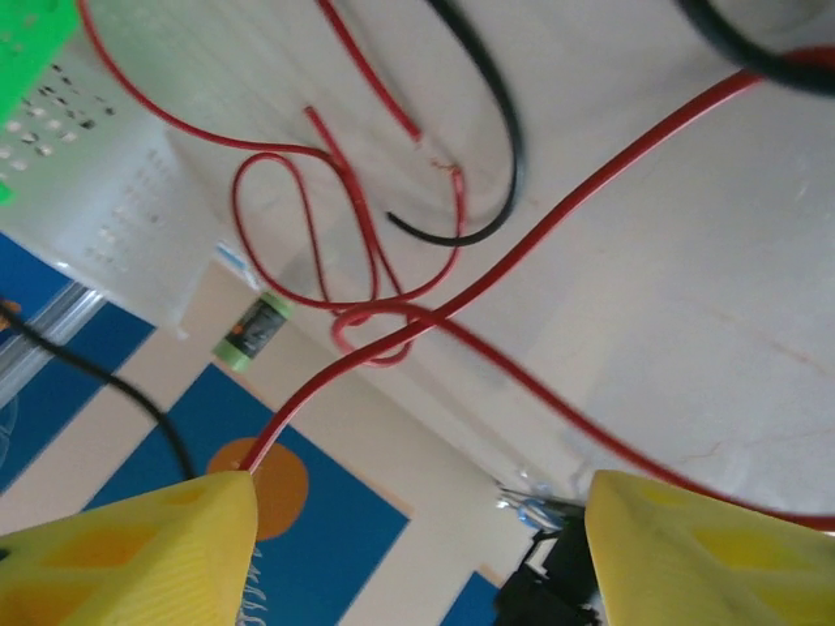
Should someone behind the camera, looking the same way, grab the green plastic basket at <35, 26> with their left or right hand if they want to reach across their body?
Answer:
right
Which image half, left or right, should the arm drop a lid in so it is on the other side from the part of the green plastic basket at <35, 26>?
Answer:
right
